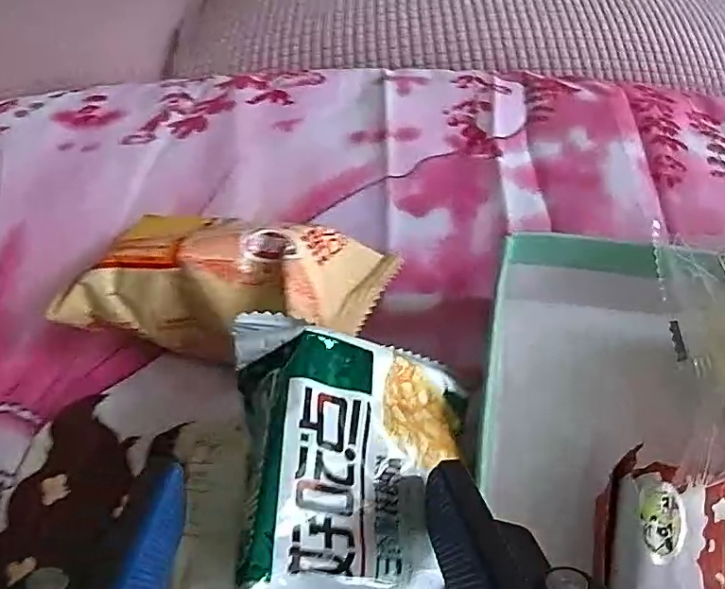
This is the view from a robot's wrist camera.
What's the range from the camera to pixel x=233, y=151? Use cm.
25.4 centimetres
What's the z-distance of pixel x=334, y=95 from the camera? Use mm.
282 millimetres
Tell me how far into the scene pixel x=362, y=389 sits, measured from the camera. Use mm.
130 millimetres
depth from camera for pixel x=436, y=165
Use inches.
9.5 inches
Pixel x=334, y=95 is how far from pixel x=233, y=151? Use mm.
64 millimetres
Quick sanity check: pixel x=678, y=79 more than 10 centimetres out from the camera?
yes
